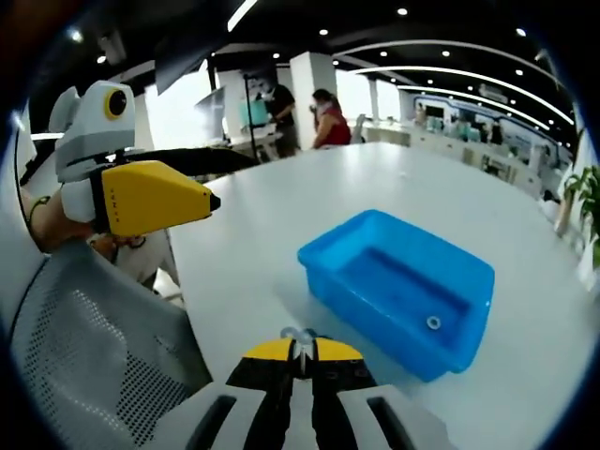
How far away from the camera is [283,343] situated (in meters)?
0.091

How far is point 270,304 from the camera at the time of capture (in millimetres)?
197

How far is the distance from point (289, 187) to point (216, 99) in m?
0.537

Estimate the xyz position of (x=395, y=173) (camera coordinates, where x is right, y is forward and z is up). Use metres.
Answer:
(0.271, 0.511, 0.196)

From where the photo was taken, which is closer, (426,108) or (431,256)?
(431,256)

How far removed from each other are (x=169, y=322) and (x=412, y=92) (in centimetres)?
714.3

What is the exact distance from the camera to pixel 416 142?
6.533 ft

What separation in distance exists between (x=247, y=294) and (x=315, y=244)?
0.313ft

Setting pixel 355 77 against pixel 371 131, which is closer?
pixel 371 131

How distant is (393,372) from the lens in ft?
0.402

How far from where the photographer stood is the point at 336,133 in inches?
60.54

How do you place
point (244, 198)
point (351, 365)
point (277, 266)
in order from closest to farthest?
point (351, 365)
point (277, 266)
point (244, 198)

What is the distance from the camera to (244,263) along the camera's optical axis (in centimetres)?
25.3

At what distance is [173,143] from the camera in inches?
114.56

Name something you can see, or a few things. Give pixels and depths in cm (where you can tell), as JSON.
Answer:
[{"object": "tweezers", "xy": [298, 336]}, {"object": "washer", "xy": [433, 323], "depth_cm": 14.7}, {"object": "container", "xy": [403, 282], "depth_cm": 19.6}]

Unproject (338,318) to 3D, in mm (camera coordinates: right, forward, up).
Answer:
(35, 175, -73)

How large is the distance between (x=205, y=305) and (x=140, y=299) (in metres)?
0.078

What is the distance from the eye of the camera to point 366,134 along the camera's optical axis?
107.33 inches
